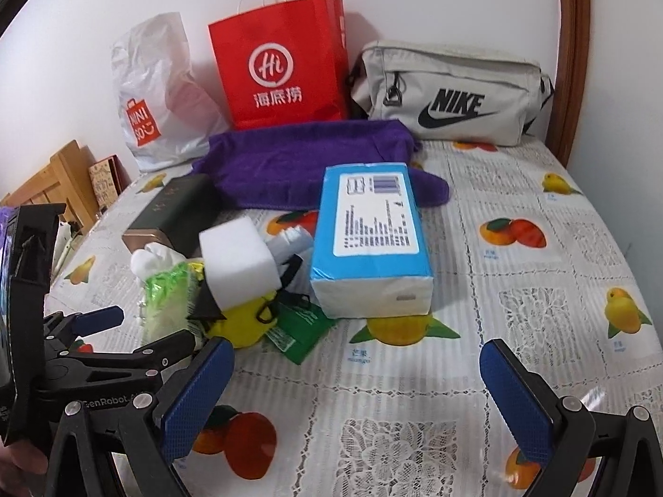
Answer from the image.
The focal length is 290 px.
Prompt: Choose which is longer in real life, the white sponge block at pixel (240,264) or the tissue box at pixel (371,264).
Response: The tissue box.

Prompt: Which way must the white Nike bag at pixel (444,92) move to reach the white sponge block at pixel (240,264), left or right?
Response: Left.

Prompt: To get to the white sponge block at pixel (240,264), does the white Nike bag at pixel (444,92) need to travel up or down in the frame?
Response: Down.

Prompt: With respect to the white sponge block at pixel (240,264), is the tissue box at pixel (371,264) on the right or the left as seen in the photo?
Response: Right.

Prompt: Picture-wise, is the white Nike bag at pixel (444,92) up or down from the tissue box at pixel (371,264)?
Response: Up.

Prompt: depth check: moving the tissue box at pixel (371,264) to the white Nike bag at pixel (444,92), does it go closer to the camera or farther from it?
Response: Farther.

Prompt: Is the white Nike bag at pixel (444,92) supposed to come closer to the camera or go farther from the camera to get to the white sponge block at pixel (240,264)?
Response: Closer.

